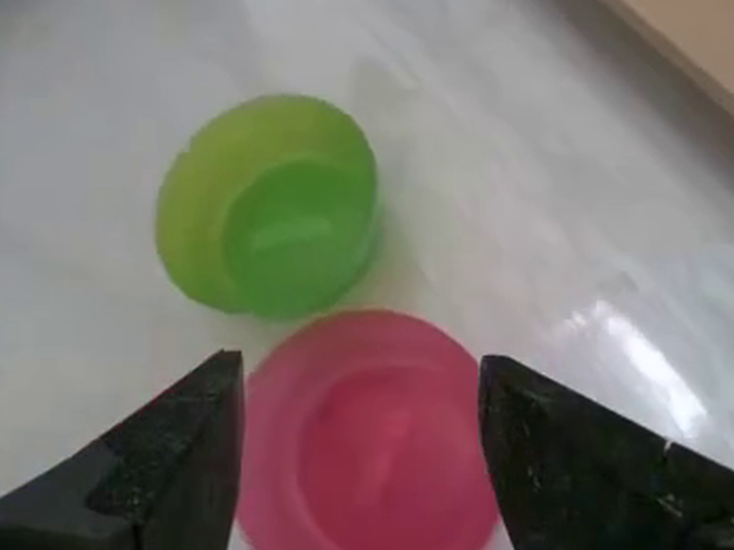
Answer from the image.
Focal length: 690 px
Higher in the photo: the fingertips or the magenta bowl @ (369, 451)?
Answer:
The fingertips.
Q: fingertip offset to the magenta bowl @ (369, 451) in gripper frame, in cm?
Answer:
Right by 2.3 cm / down by 13.8 cm / forward by 17.4 cm.
